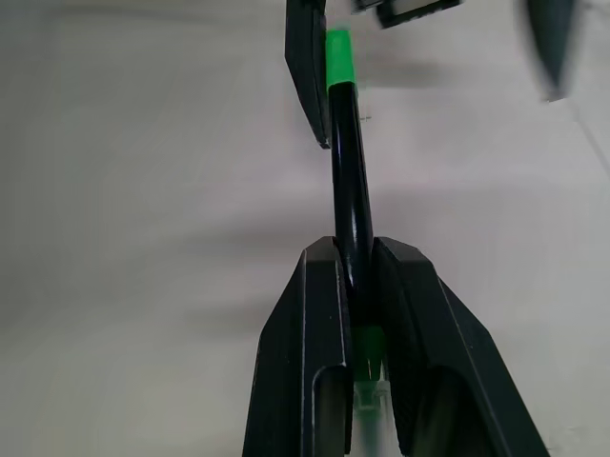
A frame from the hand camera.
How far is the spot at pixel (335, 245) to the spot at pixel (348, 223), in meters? about 0.007 meters
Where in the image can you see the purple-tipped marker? purple-tipped marker not found
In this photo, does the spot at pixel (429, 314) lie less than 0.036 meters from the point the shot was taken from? nope
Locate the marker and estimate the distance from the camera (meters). (351, 200), 0.097 meters
